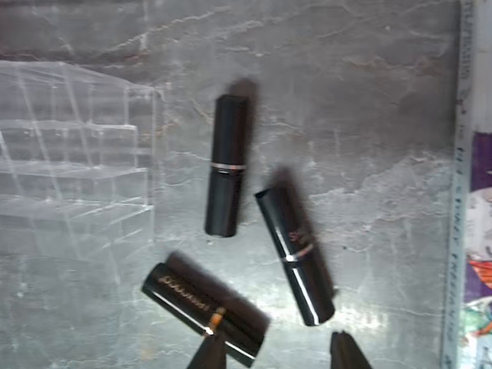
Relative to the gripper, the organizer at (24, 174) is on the left.
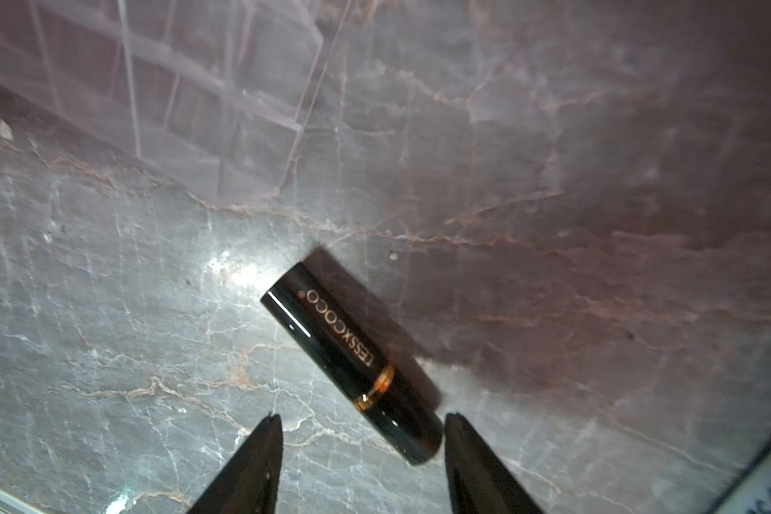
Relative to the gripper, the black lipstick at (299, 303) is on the left.
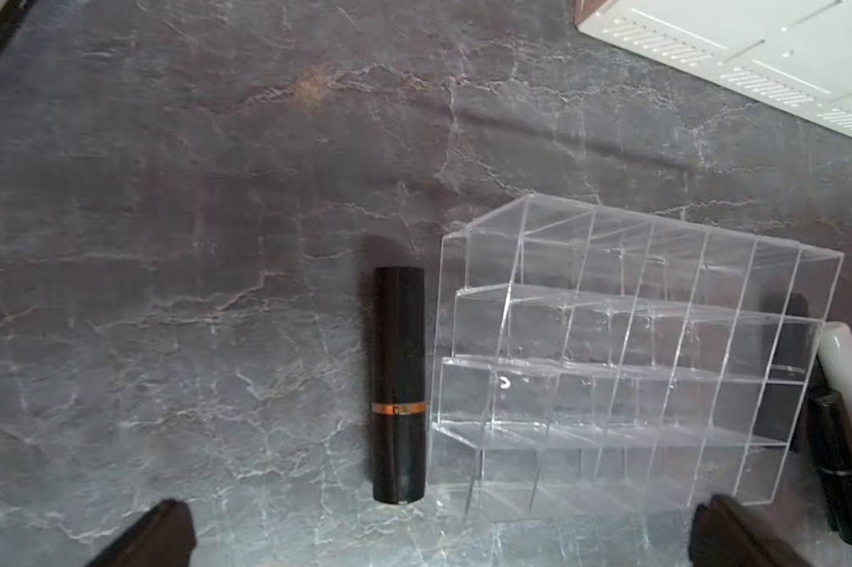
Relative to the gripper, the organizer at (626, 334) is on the right.
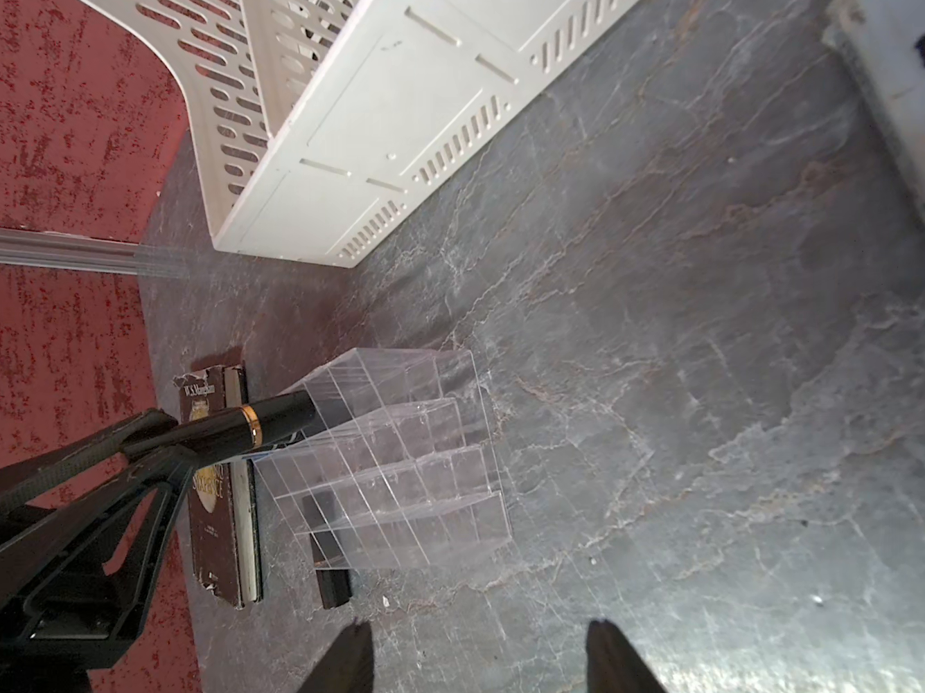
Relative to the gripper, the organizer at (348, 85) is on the left.
